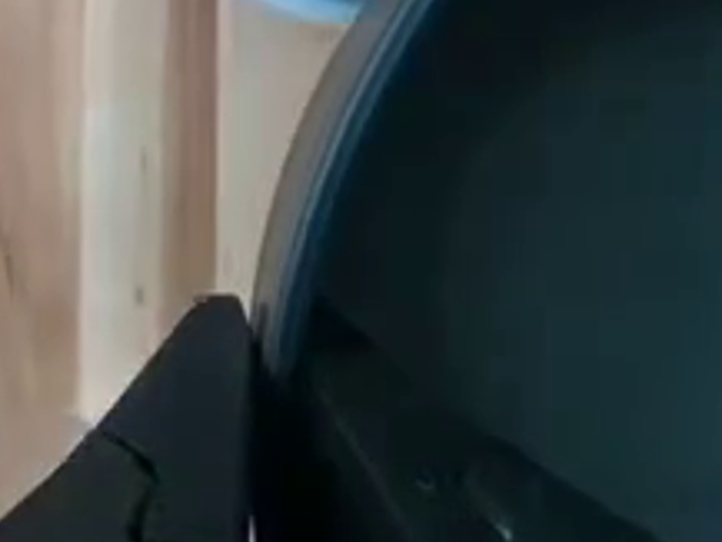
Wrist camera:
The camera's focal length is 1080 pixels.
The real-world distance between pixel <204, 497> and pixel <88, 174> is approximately 285 mm.
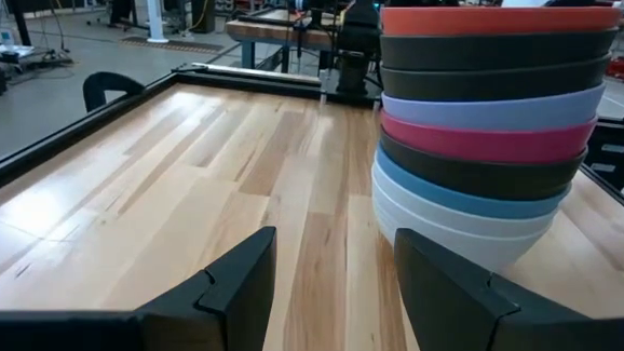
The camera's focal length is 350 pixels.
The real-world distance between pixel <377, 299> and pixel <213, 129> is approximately 377 mm.
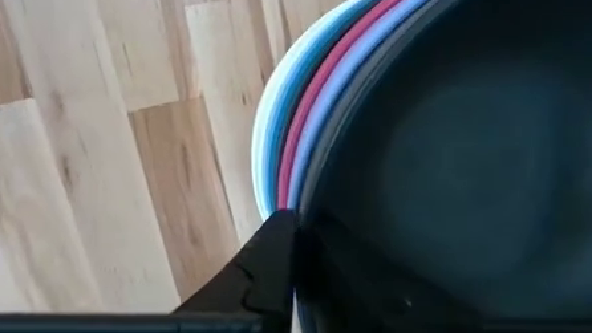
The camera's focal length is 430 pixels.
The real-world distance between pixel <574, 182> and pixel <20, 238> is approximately 262 mm.
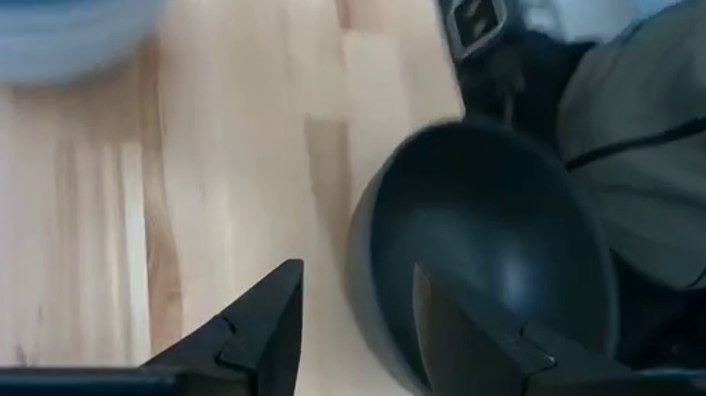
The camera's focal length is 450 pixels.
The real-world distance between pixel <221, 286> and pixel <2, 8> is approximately 147 mm.
